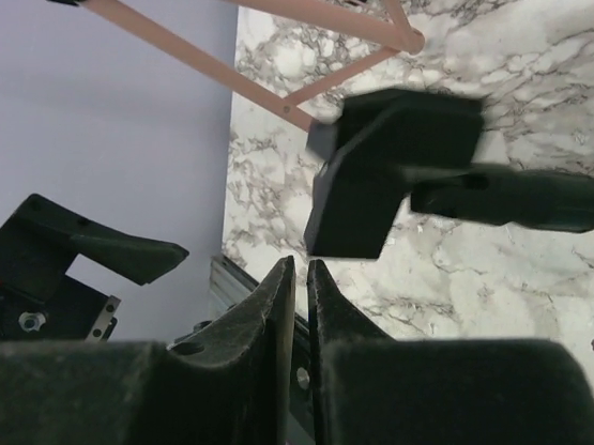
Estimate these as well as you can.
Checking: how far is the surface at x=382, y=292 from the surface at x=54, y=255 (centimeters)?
Around 30.7 centimeters.
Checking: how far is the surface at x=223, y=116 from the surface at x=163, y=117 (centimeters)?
Around 11.3 centimeters.
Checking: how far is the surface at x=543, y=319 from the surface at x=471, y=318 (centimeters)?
Around 6.3 centimeters.
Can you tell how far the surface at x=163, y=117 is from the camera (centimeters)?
Looks like 75.6 centimeters.
